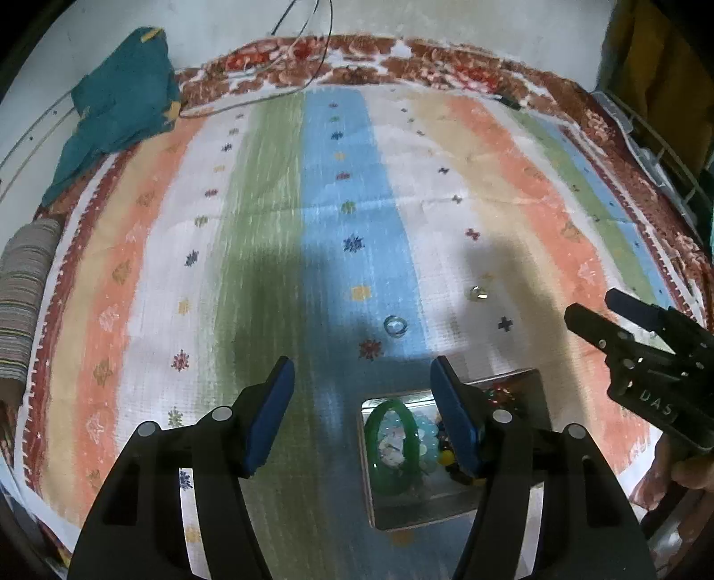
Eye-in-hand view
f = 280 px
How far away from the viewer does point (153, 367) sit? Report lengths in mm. Around 212 millimeters
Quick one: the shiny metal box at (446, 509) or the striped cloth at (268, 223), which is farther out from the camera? The striped cloth
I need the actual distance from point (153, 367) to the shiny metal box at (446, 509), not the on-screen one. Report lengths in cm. Around 28.9 centimeters
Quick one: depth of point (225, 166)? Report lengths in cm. Around 35.3 centimeters
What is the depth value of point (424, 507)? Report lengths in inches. Around 6.4 inches
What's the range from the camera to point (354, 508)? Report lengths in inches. Around 6.7 inches
